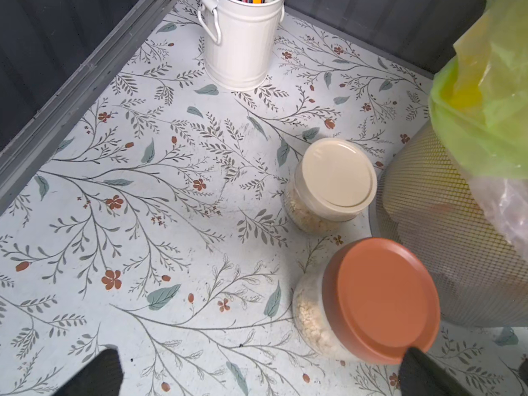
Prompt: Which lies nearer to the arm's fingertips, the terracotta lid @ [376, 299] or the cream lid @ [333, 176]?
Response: the terracotta lid

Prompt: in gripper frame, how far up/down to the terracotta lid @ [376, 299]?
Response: 5.8 cm down

